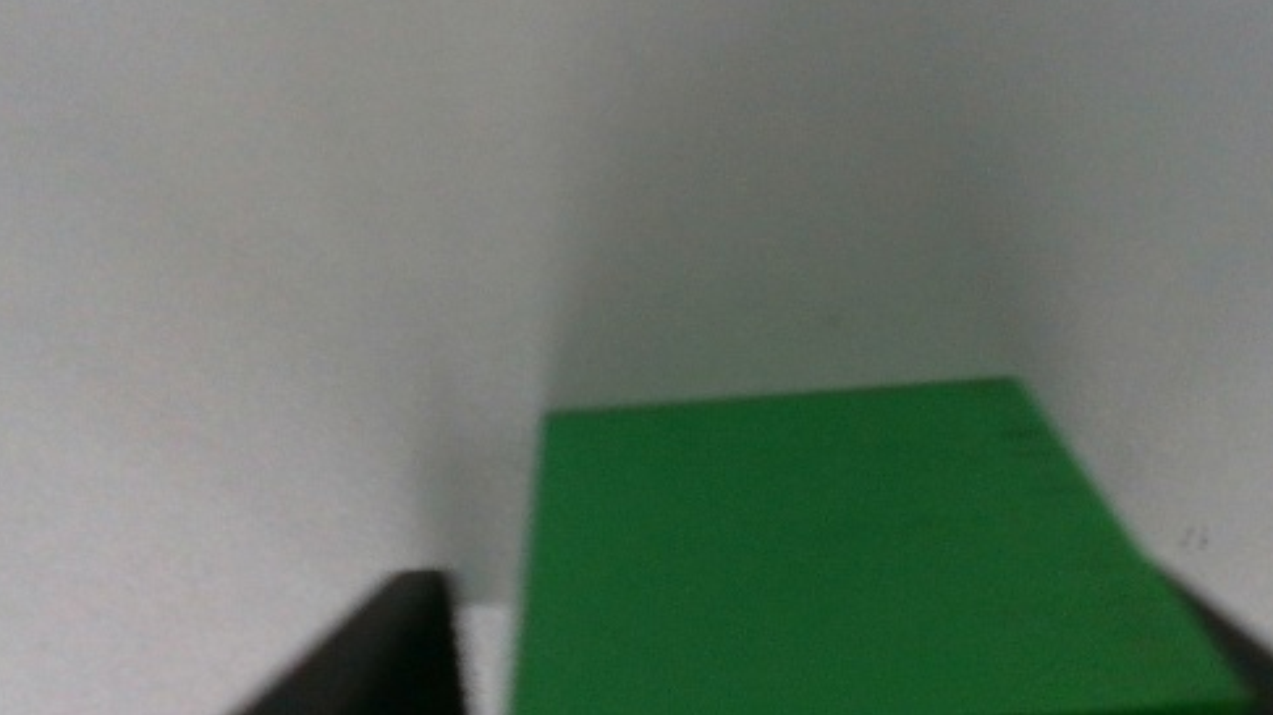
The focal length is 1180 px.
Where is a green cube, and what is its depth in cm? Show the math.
Pixel: (857, 587)
Endpoints: (525, 612), (1187, 612)
Apparent size = 1187 - 525 = 662 px
Physical size: about 4.9 cm
Distance from the camera = focal length * physical size / apparent size = 1180 * 4.9 / 662 = 8.7 cm
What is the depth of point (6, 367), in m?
0.107
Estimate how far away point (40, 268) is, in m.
0.104
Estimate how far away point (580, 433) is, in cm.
10.9
